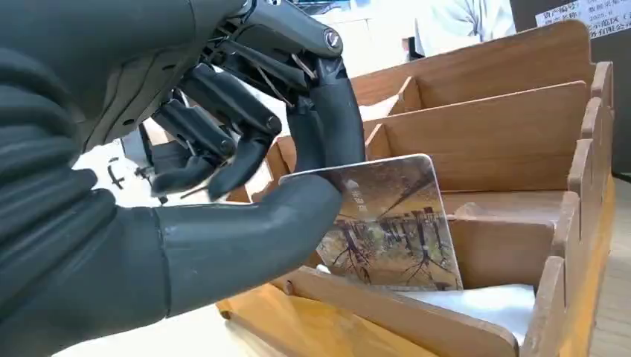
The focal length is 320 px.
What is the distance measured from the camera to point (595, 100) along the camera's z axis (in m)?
0.119

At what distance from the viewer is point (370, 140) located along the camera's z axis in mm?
184

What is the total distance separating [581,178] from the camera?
9.8cm

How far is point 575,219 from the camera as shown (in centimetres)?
9.4

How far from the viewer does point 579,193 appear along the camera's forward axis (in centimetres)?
9.8
